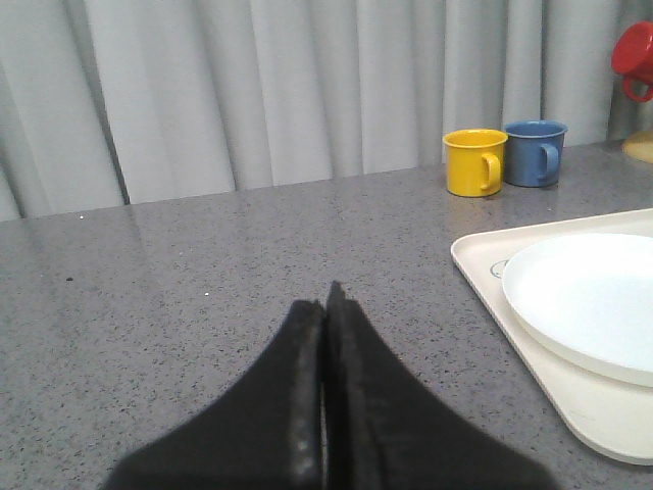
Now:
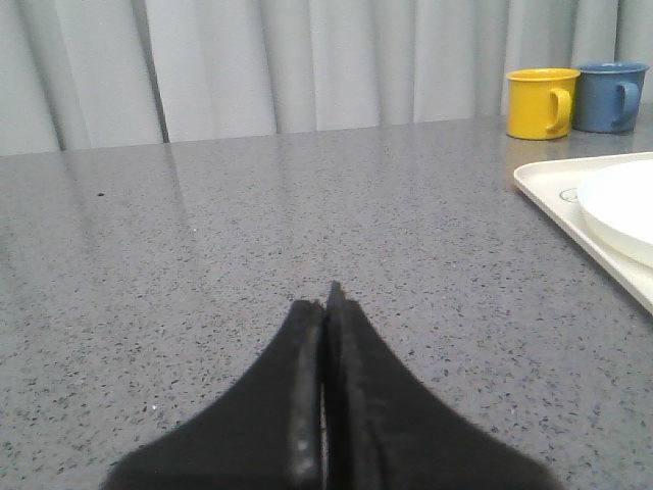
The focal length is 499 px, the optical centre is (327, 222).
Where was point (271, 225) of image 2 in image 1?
[237, 312]
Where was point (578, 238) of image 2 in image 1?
[502, 327]
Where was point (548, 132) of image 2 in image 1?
[482, 190]
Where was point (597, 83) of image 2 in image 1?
[523, 145]
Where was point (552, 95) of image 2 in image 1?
[483, 160]
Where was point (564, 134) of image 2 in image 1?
[497, 190]
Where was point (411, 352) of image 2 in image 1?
hidden
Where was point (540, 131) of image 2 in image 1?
[475, 189]
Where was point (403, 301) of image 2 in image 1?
hidden
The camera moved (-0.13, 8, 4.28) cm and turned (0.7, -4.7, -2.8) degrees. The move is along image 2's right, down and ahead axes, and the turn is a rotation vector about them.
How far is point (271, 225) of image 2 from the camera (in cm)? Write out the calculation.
Match in image 1: (237, 312)
Lens distortion: small
Corrected for the turn = (237, 312) rotated by (-0.7, 4.7, 2.8) degrees = (274, 314)
Shift in y = 314 - 225 = 89 px
Pixels from centre = 314 - 222 = 92 px
Depth = (focal length * move down - pixels from centre * move ahead) / shift = (499 * 8 - 92 * 4.28) / 89 = (3992 - 393.76) / 89 = 3598.24 / 89 = 40.4 cm
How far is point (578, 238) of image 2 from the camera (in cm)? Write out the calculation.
Match in image 1: (502, 327)
Lens distortion: small
Corrected for the turn = (502, 327) rotated by (-0.7, 4.7, 2.8) degrees = (544, 347)
Shift in y = 347 - 238 = 109 px
Pixels from centre = 347 - 222 = 125 px
Depth = (focal length * move down - pixels from centre * move ahead) / shift = (499 * 8 - 125 * 4.28) / 109 = (3992 - 535) / 109 = 3457 / 109 = 31.7 cm
